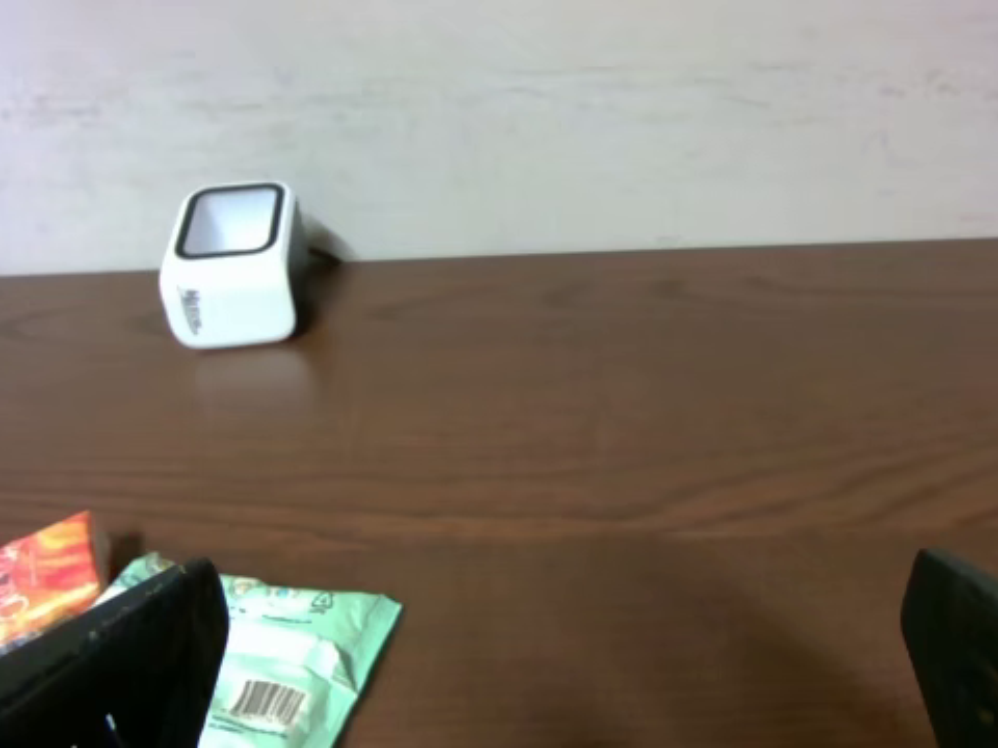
the white barcode scanner along-axis distance ahead of gripper (meters) = 0.39
fingertip distance (the teal packet) (meters) = 0.20
the white barcode scanner L/R of the fingertips = left
